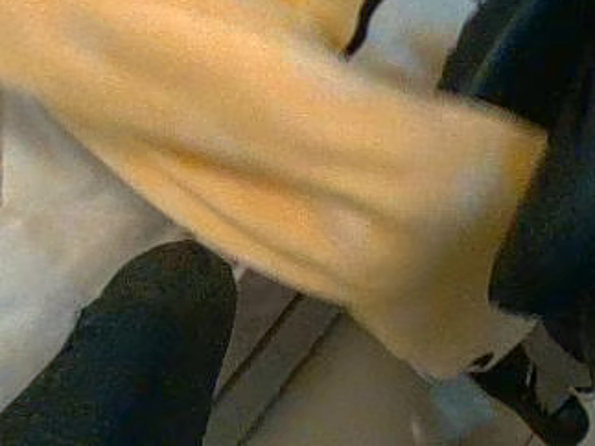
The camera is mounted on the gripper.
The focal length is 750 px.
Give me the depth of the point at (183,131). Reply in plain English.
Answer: The distance from the camera to the point at (183,131) is 0.116 m.
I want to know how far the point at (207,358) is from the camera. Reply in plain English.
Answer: In this image, the depth of the point at (207,358) is roughly 0.095 m.
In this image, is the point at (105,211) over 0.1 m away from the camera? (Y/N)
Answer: Y
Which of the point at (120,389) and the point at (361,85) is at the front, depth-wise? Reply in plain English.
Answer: Checking the point at (120,389) against the point at (361,85), the one with less depth is the point at (120,389).
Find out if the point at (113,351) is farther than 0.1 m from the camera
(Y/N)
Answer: N
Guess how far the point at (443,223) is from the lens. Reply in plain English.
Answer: By my estimate, the point at (443,223) is 0.104 m from the camera.
